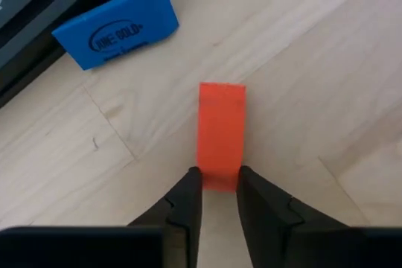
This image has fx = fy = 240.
Input: What's the minimum gripper opening that fits around the small red eraser near (221, 134) (mm)? A rough figure will do. Return JSON.
Output: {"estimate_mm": 18}
Input: I'm curious how long the small red eraser near (221, 134) is. Answer in mm. A rough figure will do. Return JSON.
Output: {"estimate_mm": 42}
Input: depth from camera for the blue eraser near (115, 34)
Answer in mm. A rough figure will do. Return JSON.
Output: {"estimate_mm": 97}
